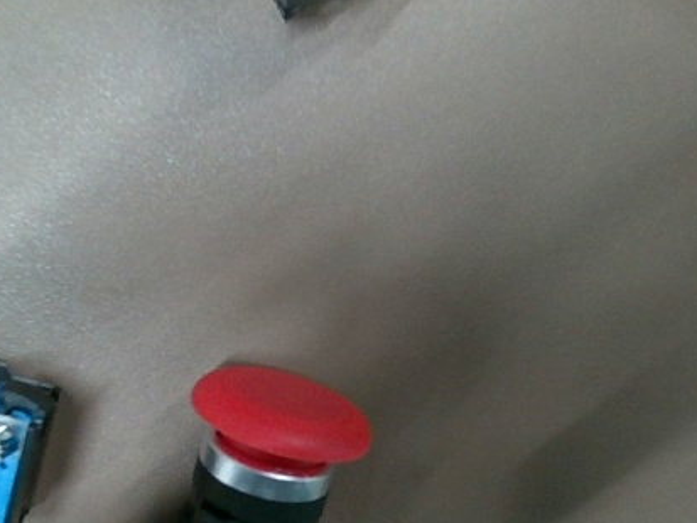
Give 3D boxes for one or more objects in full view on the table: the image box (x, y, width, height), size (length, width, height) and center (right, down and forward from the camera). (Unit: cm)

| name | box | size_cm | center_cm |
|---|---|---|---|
| red mushroom push button | [192, 364, 179, 139] | [3.7, 2.2, 3.0] | [-1.6, 3.6, 14.0] |

